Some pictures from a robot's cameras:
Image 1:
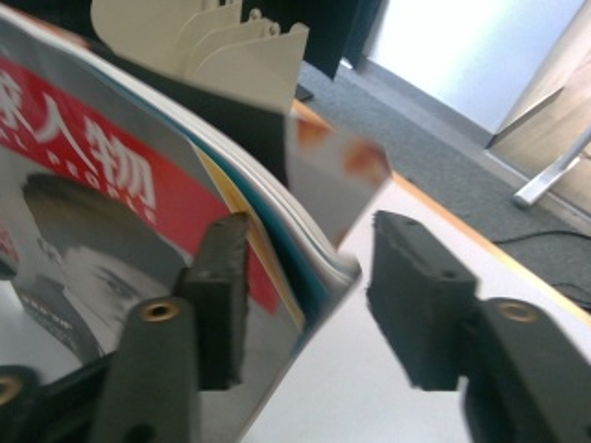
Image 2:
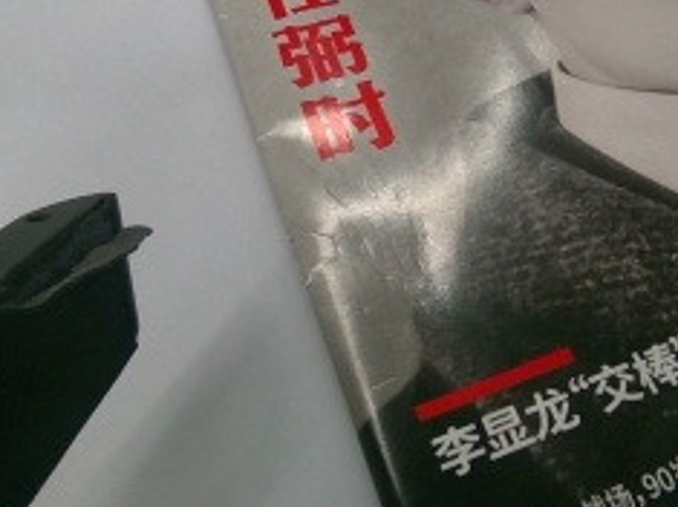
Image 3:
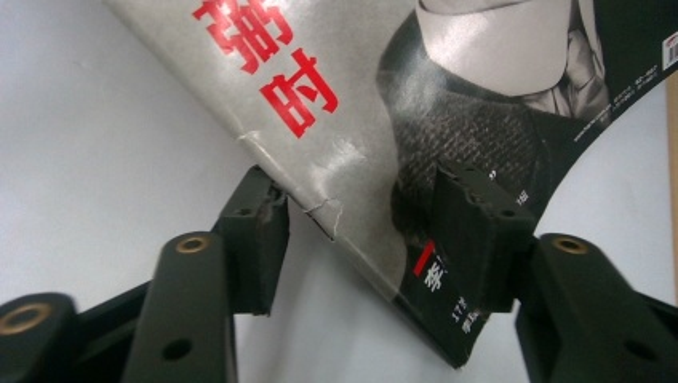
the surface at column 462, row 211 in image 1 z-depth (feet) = 5
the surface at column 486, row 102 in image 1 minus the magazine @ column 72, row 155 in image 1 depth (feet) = 5
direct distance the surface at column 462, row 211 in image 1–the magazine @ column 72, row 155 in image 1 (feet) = 5
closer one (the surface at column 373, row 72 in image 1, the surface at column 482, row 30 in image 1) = surface at column 482, row 30 in image 1
